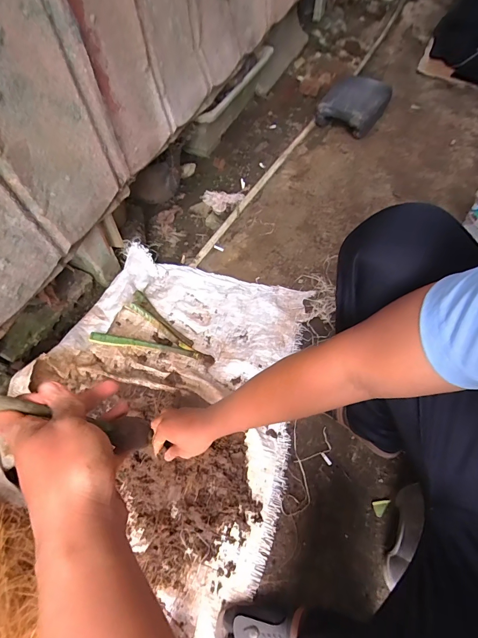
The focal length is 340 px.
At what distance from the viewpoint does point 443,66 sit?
4.904 feet

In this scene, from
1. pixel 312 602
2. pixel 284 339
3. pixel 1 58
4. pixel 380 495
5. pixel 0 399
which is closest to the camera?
pixel 0 399

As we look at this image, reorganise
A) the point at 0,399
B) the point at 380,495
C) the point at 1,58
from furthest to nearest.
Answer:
the point at 380,495 > the point at 1,58 > the point at 0,399

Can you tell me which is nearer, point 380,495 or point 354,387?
point 354,387

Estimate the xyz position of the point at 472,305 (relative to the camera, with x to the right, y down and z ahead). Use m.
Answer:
(0.185, -0.008, 0.265)

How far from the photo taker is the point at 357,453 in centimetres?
68.3

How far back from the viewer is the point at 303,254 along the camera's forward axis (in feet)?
3.27

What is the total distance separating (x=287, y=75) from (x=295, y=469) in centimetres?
148.5

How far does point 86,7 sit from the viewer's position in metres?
0.59

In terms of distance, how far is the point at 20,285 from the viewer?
57.1 centimetres

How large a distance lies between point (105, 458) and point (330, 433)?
58.9 cm

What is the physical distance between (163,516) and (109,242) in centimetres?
62.0

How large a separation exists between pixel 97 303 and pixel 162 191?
41.1cm

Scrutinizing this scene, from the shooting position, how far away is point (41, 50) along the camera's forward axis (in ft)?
1.74

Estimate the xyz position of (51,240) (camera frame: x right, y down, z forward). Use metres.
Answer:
(-0.328, -0.130, 0.610)

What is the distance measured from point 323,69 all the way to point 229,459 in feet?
5.31

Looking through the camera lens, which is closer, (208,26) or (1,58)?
(1,58)

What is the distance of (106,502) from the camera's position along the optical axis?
0.21 metres

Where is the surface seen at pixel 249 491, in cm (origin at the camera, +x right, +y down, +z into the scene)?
(2.1, 34.9, 63.6)

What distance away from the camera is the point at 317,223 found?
42.16 inches

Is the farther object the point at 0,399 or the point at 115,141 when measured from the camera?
the point at 115,141

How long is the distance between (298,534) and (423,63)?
6.175 ft

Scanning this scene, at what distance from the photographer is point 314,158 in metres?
1.22
